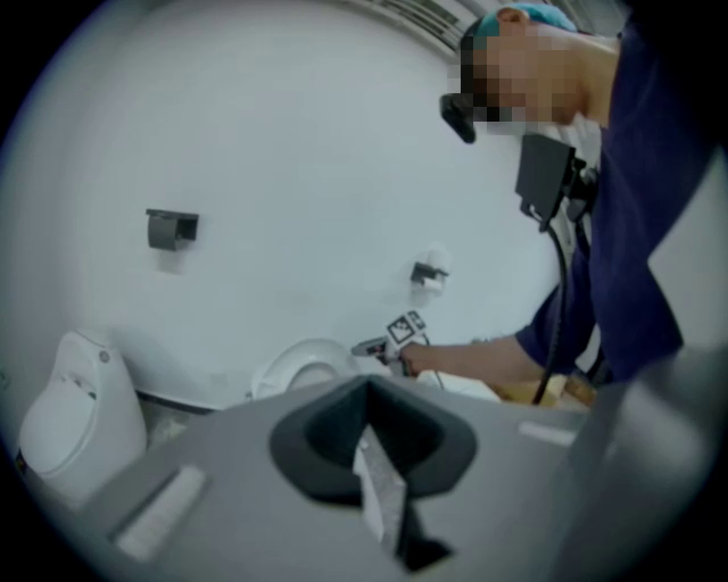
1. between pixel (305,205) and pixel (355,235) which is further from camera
pixel (355,235)
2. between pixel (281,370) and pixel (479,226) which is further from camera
pixel (479,226)
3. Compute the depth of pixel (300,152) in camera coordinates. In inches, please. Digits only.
20.1
